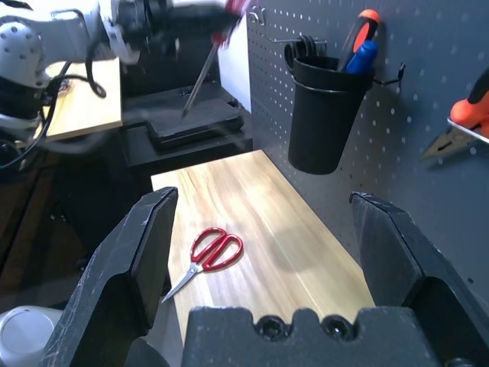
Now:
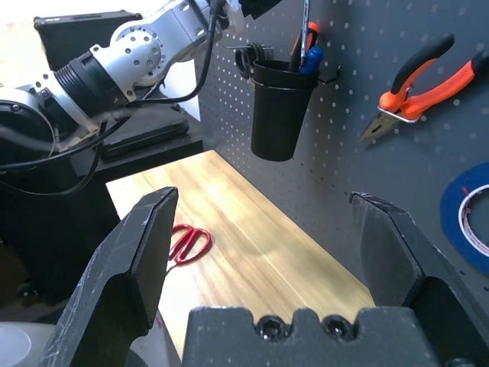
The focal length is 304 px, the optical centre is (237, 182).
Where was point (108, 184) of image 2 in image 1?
[152, 177]
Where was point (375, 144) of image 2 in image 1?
[442, 164]
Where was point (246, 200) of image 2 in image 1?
[288, 208]
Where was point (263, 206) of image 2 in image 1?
[305, 217]
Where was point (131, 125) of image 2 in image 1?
[188, 117]
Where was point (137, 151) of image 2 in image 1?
[189, 145]
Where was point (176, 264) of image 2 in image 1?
[203, 270]
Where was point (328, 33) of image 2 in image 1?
[392, 22]
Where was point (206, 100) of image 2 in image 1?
[258, 97]
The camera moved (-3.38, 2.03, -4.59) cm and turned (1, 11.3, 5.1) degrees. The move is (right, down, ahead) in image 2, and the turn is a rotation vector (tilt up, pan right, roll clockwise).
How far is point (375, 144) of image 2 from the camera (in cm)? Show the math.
Match in image 1: (442, 164)
Lens distortion: too large to triangulate
Depth by eye ≈ 36.8 cm
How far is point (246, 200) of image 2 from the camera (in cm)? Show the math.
Match in image 1: (288, 208)
Lens distortion: small
With the camera's turn undone = (288, 208) rotated by (-1, -11.3, -5.1) degrees = (230, 211)
Disparity in x = 230 − 246 = -16 px
Pixels from centre = 230 − 237 = -7 px
Depth = (focal length × move right − pixels from centre × move ahead) / disparity = (304 × (-3.38) − (-7) × (-4.59)) / (-16) = (-1027.52 − 32.13) / (-16) = -1059.65 / (-16) = 66.2 cm
